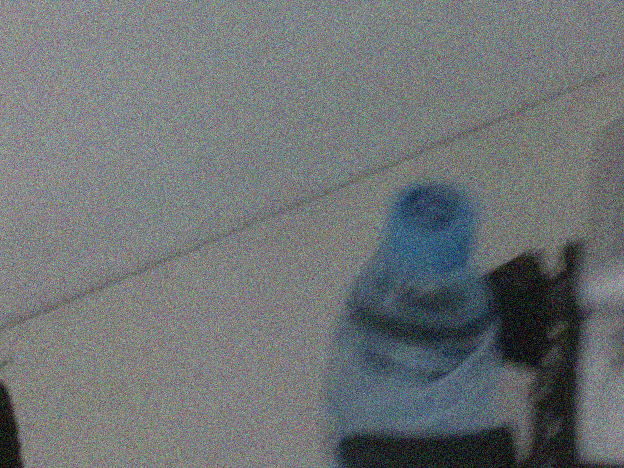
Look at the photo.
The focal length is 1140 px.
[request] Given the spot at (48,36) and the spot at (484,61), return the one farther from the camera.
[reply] spot at (484,61)
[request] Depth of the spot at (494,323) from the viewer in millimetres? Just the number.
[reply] 427
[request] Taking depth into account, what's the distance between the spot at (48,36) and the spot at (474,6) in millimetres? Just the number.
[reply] 255
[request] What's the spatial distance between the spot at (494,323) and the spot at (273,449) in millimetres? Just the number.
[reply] 190
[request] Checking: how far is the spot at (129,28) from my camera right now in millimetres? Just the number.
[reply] 552
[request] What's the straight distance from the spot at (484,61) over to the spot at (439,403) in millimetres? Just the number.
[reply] 330
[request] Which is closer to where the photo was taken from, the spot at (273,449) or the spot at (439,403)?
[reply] spot at (439,403)
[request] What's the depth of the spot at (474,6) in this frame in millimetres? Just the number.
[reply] 659
